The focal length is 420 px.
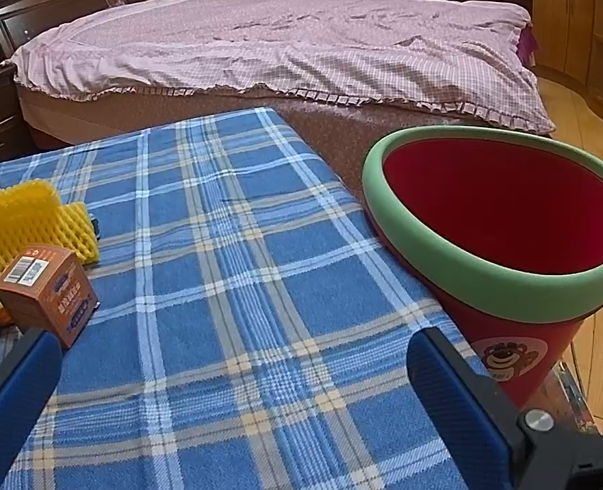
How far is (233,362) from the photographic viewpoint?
224 mm

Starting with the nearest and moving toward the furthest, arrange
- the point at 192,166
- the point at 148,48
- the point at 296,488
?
the point at 296,488 < the point at 192,166 < the point at 148,48

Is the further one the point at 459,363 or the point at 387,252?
the point at 387,252

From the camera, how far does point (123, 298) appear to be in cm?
26.4

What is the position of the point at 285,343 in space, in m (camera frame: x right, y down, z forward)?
(-0.008, 0.055, 0.233)

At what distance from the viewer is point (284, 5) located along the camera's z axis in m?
1.812

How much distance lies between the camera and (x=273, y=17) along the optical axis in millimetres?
1541

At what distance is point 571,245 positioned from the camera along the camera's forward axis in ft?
1.194

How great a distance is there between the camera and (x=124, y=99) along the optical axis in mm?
1119

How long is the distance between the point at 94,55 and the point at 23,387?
157.3 centimetres

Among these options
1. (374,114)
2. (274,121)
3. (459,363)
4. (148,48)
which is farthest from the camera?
(148,48)

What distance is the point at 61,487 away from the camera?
0.156 meters

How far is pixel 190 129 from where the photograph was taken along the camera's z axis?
0.486 meters

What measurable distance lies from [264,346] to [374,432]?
7.9cm

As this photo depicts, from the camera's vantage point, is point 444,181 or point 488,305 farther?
point 444,181

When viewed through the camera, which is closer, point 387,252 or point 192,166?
point 387,252

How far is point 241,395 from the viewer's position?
0.207m

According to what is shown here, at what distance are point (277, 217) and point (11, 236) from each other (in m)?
0.204

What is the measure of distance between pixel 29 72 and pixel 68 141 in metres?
0.382

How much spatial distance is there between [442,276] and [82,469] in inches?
9.06

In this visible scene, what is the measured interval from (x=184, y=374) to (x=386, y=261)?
148 millimetres

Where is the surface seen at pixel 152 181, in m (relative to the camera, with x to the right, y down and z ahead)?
(-0.145, -0.062, 0.392)

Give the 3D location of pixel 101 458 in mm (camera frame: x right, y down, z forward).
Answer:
(-94, 110, 173)
